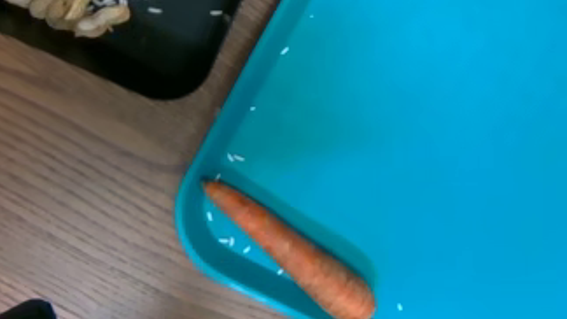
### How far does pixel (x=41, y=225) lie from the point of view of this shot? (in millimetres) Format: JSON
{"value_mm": 350}

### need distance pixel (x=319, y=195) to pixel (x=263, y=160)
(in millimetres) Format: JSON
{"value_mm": 40}

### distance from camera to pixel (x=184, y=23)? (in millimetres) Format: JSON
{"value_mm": 318}

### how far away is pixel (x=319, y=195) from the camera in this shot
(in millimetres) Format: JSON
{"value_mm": 344}

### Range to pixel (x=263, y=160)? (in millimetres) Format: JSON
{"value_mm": 338}

